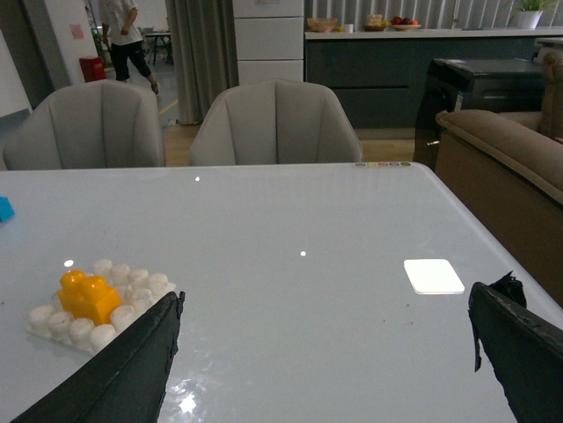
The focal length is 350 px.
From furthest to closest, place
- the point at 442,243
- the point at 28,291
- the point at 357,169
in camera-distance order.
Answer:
the point at 357,169 → the point at 442,243 → the point at 28,291

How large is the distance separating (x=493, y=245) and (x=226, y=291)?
1.424ft

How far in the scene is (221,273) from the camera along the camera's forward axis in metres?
0.522

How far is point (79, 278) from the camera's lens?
0.401 meters

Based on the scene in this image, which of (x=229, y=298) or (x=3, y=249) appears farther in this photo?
(x=3, y=249)

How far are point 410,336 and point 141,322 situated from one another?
0.397m

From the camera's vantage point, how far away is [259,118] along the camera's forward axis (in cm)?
100.1

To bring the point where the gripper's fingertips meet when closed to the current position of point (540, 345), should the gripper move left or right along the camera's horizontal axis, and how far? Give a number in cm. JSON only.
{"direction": "right", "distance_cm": 4.7}

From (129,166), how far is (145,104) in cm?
18.7

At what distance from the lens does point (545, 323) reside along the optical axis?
0.259 feet

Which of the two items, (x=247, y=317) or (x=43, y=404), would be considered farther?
(x=247, y=317)

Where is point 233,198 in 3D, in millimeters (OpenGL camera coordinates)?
(-102, 35, -736)

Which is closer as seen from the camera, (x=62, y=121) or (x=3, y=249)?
(x=3, y=249)

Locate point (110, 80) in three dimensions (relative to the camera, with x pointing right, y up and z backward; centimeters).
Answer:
(-52.5, 41.2, -106.2)

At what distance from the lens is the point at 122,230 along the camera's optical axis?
25.11 inches

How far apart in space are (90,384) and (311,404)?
327mm

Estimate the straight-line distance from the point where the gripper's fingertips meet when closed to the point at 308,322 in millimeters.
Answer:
355

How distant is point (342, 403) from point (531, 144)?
115.3 cm

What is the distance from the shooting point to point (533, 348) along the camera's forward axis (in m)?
0.076

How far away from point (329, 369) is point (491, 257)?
1.099 feet

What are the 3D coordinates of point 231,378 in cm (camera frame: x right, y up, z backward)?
(-5.4, -17.3, -37.0)

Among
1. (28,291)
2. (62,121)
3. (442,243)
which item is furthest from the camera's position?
(62,121)

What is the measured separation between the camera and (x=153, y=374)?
0.083 meters

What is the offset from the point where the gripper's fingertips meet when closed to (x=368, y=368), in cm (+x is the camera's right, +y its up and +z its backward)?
(8.5, -14.4, -27.8)

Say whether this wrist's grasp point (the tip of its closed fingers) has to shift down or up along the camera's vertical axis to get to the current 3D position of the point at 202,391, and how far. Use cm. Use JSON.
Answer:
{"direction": "down", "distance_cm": 15.8}

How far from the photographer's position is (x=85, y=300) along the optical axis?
39.6 cm

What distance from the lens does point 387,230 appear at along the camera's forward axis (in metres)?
0.617
